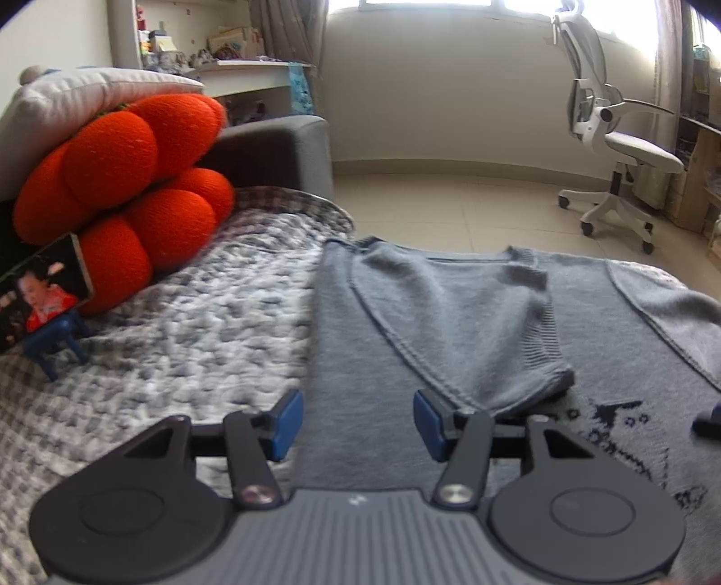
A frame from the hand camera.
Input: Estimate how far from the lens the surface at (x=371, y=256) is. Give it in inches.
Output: Close to 12.0 inches.
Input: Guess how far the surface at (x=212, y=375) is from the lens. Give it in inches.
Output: 9.0 inches, roughly.
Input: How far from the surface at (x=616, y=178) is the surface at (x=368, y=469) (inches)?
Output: My estimate is 66.7 inches.
